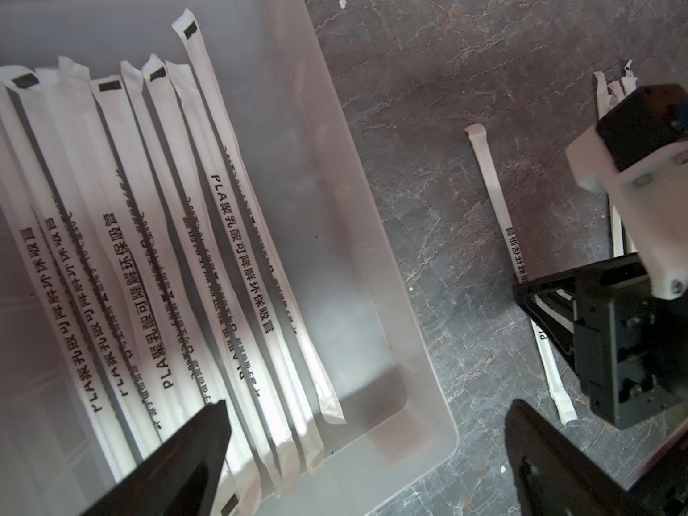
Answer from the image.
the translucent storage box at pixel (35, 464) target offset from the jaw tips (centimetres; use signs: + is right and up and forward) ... -16.0, -6.7, 2.3
